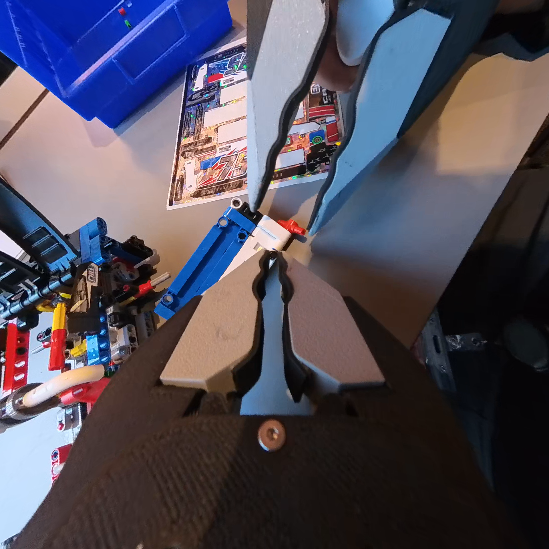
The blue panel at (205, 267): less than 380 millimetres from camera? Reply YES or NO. YES
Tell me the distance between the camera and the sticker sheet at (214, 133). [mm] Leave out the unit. 223
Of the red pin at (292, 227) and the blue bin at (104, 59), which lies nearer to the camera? red pin
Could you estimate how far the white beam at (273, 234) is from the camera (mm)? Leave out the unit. 156
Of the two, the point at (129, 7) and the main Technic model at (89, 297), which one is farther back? point at (129, 7)
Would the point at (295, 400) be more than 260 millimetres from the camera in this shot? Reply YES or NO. NO
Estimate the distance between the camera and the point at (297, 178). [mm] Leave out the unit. 180
